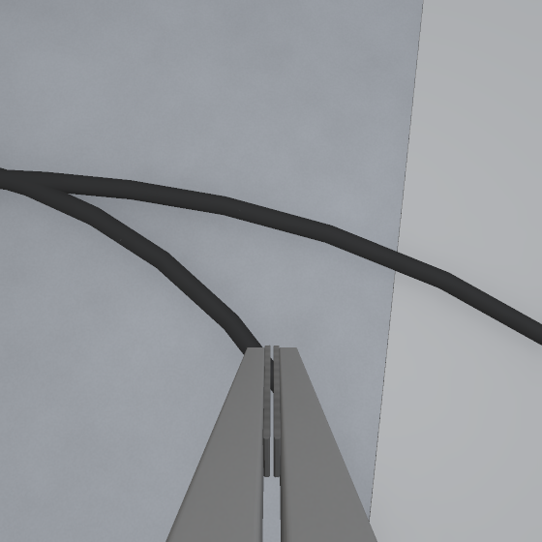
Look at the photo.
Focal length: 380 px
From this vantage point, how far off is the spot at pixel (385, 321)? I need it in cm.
about 14.2 centimeters
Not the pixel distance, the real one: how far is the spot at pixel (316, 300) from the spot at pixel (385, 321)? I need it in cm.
about 2.7 centimeters
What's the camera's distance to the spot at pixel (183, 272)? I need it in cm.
about 13.2 centimeters
